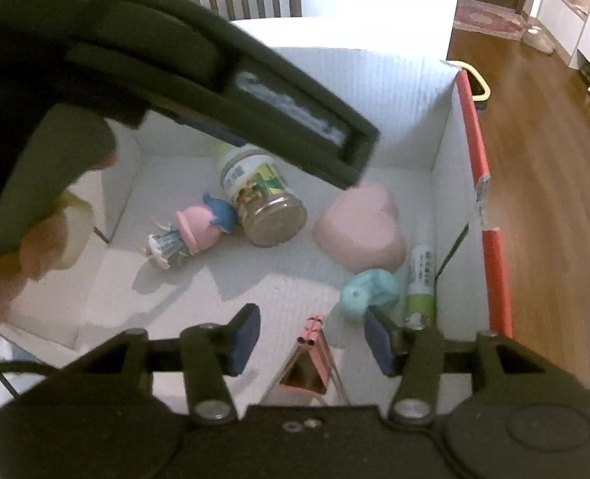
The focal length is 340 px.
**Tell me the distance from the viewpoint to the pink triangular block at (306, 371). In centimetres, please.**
15.7 cm

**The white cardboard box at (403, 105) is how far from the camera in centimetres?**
21.6 cm

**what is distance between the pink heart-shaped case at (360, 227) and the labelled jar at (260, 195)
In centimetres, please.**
7.0 cm

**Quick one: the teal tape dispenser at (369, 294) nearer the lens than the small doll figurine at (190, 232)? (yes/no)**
yes

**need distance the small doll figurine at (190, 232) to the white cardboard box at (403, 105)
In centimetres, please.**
17.6 cm

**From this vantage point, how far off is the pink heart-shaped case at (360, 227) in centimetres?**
22.4 cm

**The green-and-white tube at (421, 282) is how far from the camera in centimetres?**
20.5 cm

